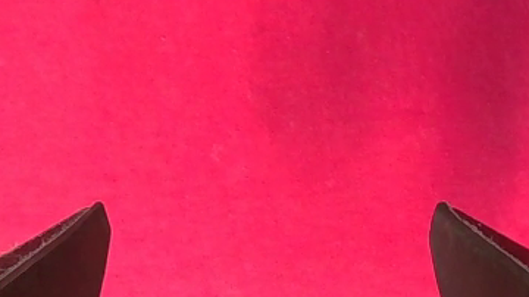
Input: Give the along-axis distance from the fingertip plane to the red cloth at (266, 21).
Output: 75 mm
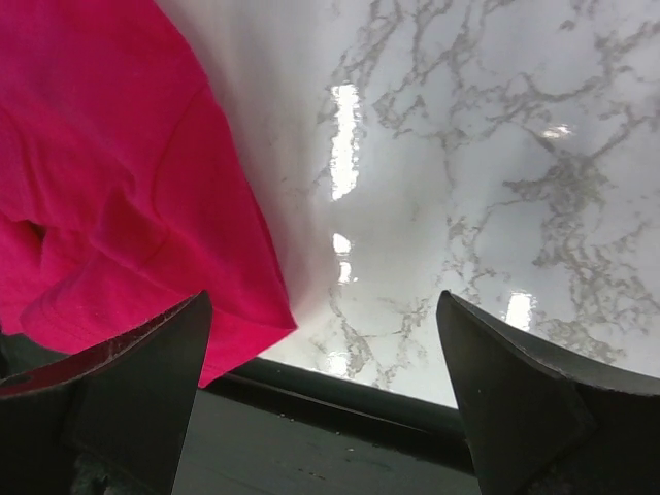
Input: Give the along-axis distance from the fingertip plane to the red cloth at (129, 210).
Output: 50 mm
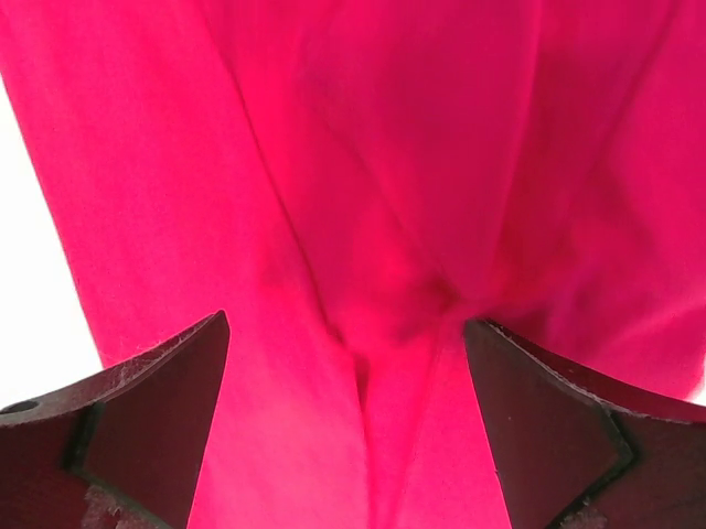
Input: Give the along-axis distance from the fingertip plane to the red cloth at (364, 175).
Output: 29 mm
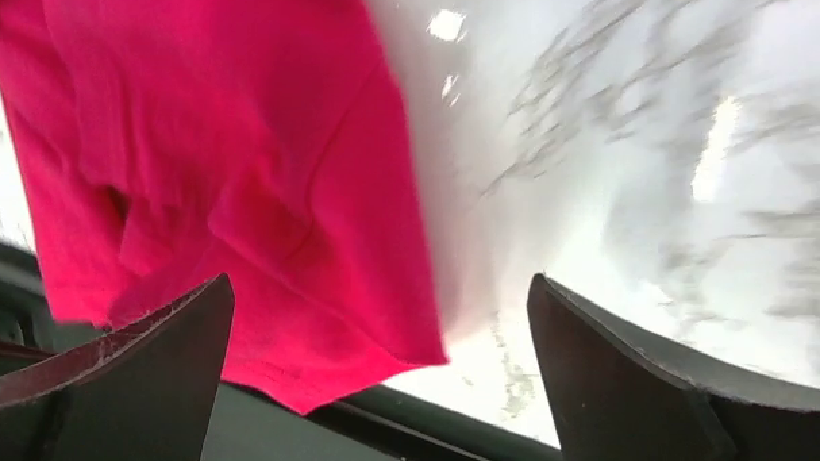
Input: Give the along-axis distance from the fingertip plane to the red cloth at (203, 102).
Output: 91 mm
